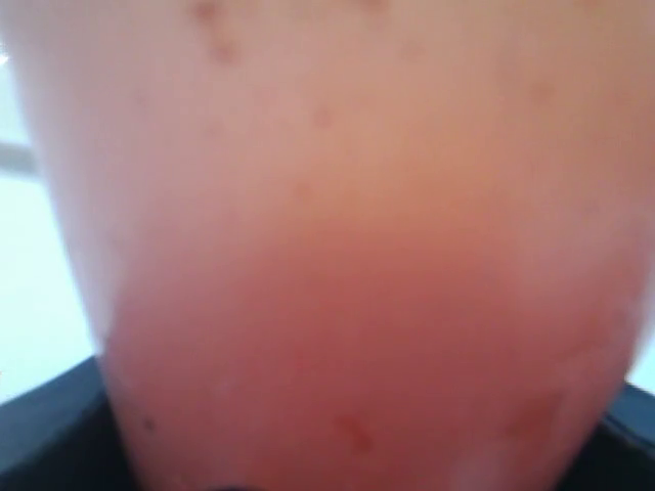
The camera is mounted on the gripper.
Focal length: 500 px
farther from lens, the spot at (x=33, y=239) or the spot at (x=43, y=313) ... The spot at (x=33, y=239)
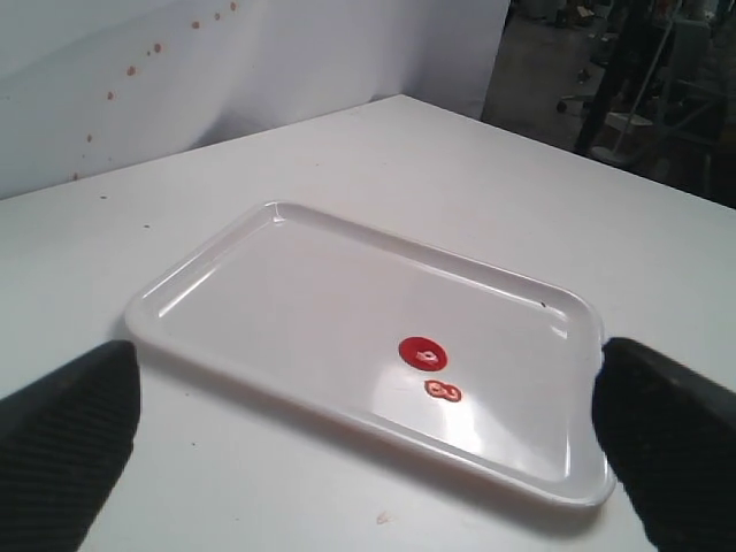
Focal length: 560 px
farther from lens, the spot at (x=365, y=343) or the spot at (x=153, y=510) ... The spot at (x=365, y=343)
